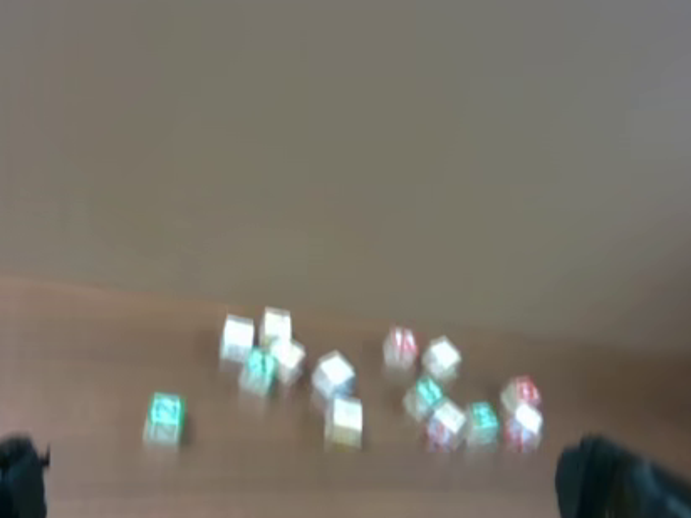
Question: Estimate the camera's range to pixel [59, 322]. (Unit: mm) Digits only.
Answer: 539

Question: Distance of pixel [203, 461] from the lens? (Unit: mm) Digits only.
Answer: 477

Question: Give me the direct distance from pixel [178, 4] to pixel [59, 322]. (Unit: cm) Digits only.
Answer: 33.2

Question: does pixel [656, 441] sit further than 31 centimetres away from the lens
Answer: yes

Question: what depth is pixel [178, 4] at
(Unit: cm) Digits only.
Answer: 42.7

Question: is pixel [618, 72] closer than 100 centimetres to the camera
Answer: yes

